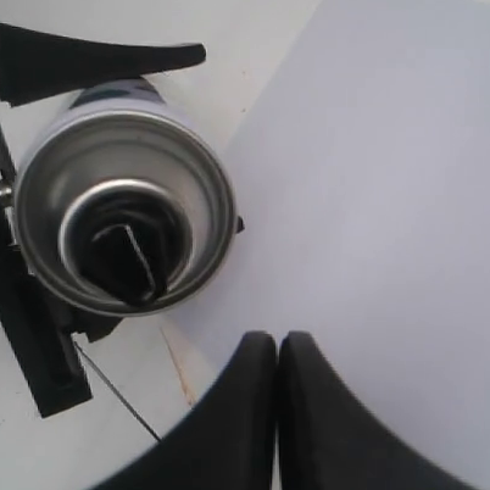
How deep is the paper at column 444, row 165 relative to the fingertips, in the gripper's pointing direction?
15.1 centimeters
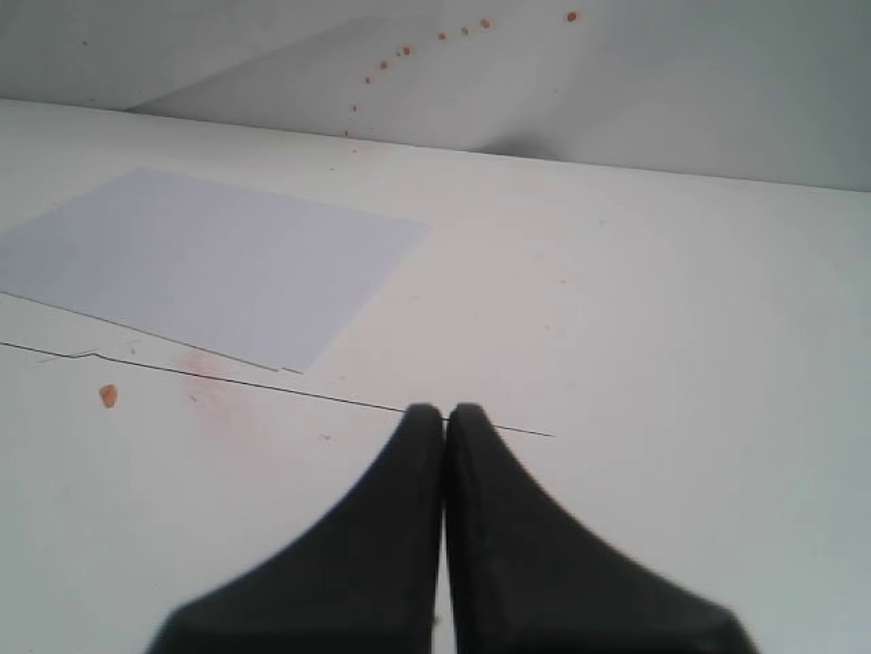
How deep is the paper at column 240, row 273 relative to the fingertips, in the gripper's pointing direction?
37.4 centimeters
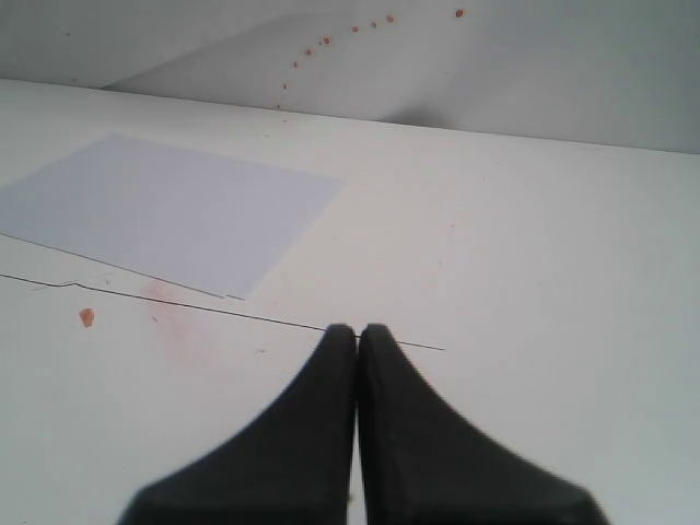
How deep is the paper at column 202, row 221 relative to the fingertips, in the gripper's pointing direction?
37.0 centimeters
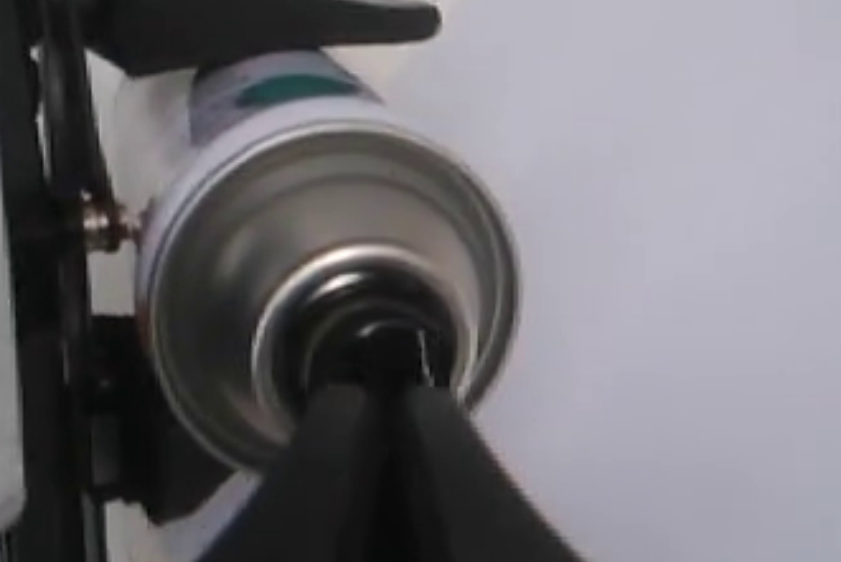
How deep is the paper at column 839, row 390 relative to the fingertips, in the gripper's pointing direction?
11.7 centimeters
